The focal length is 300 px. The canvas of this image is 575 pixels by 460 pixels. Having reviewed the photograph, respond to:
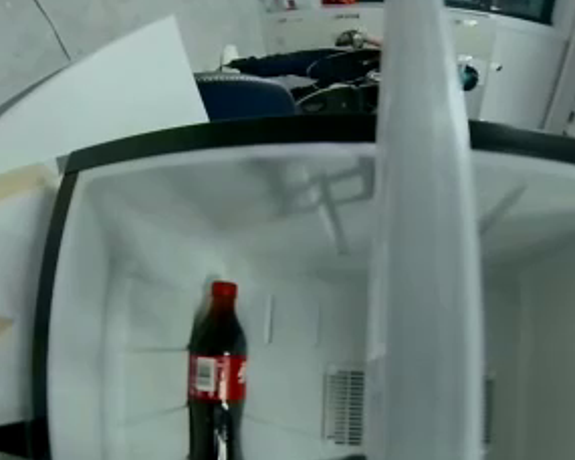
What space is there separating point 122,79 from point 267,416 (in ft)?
1.402

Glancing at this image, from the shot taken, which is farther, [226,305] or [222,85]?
[222,85]

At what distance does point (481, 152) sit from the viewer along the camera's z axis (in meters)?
0.156

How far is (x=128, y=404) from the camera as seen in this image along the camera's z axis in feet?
0.791

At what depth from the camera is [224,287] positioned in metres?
0.357

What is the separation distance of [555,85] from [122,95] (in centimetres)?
393.5

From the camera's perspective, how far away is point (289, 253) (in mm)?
346

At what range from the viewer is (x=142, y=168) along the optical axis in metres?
0.217

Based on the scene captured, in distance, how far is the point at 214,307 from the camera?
349 mm

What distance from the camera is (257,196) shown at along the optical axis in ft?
0.776

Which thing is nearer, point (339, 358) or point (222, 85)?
point (339, 358)

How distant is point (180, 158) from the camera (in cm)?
20.8

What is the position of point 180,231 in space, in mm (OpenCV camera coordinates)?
(-106, -1, 311)

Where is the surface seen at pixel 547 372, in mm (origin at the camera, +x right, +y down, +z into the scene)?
(261, 134, 212)

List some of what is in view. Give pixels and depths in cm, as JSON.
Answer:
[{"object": "red label", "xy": [214, 390], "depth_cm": 29.6}]

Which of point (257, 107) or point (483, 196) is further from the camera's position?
point (257, 107)

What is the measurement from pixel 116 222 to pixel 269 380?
23.8cm

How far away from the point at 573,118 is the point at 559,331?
147.11 inches
